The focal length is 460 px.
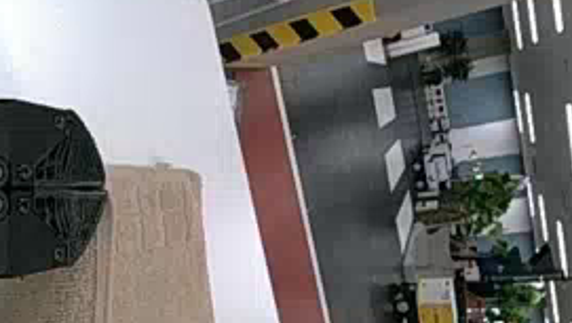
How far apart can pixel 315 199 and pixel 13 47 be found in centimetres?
323.4

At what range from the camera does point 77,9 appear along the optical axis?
34.9cm

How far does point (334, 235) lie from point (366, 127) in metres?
2.320

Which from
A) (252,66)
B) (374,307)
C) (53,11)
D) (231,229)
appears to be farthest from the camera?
(374,307)

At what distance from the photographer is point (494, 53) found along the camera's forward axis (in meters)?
12.243

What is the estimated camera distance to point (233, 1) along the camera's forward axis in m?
2.068

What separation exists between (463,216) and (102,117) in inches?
350.52

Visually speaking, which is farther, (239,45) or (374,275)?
(374,275)

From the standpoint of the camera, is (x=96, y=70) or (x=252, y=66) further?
(x=252, y=66)

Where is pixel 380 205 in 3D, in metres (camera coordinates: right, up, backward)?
(1.187, -0.565, -5.820)

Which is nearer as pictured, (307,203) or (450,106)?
(307,203)

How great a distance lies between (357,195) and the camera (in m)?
4.809

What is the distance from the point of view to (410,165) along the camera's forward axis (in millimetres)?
9188

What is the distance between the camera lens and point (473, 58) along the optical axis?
490.52 inches

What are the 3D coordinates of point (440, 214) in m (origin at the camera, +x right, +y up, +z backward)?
(2.825, -0.983, -8.554)

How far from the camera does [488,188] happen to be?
9.164 m

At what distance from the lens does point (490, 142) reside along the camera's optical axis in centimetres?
1203.7

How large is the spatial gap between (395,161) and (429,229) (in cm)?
208.9

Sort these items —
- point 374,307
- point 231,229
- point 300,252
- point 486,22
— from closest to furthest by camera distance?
point 231,229 < point 300,252 < point 374,307 < point 486,22

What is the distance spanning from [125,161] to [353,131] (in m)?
4.801

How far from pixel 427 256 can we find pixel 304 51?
660.2 cm

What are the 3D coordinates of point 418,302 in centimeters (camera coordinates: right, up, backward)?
(157.0, -168.2, -542.3)

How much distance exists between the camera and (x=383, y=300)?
5099 millimetres
